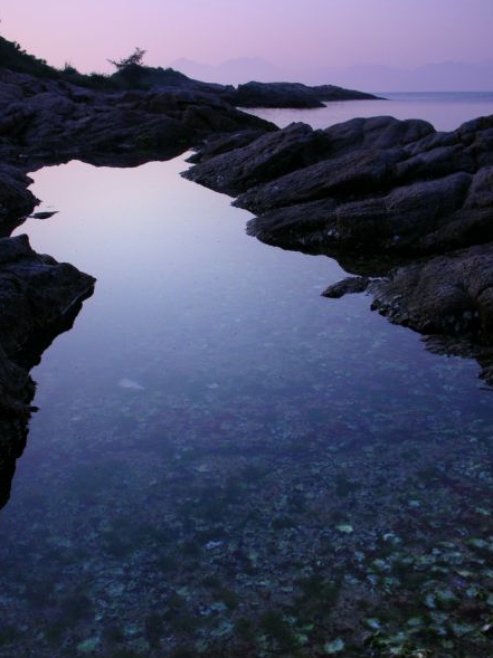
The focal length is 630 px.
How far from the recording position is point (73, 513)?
29.9 ft

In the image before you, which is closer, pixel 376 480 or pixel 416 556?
pixel 416 556

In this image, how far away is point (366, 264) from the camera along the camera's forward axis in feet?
67.7

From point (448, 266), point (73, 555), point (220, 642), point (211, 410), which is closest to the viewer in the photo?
point (220, 642)

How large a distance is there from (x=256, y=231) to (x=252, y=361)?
13.2m

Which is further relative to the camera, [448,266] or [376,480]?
[448,266]

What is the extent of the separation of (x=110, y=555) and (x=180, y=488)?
5.37 feet

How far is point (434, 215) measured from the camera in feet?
68.3

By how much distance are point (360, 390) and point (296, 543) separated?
187 inches

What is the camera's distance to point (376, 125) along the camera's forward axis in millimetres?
35366

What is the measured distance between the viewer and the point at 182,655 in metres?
6.57

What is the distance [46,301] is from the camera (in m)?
16.2

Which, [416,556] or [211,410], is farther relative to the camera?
[211,410]

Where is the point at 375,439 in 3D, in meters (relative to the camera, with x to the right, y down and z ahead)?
(2.16, 1.86, 10.56)

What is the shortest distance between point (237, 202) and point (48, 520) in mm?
25055

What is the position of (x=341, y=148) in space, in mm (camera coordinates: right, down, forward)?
(5225, -9947, 34651)

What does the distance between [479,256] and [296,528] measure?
10007 mm

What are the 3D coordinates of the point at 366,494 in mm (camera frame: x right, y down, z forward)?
(1729, 2391, 9072)

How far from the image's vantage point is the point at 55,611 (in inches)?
287

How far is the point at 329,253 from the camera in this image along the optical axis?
22.6 m

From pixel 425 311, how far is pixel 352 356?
253 centimetres

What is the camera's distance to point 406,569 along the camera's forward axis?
7.51 meters

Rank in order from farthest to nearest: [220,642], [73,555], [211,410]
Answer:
[211,410], [73,555], [220,642]
